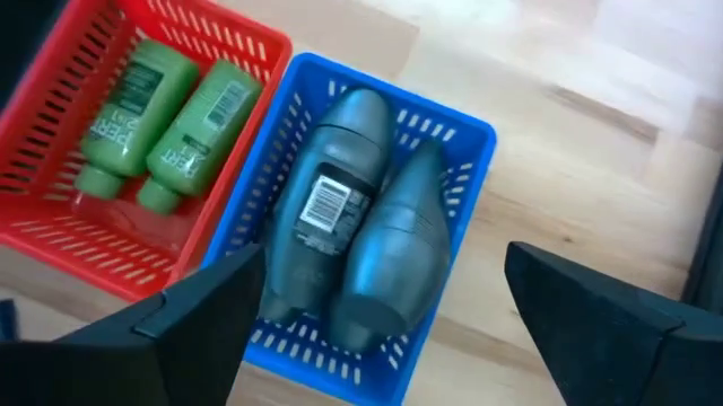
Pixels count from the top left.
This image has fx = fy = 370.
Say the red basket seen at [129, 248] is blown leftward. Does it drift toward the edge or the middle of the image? the edge
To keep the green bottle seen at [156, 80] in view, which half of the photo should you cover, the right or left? right
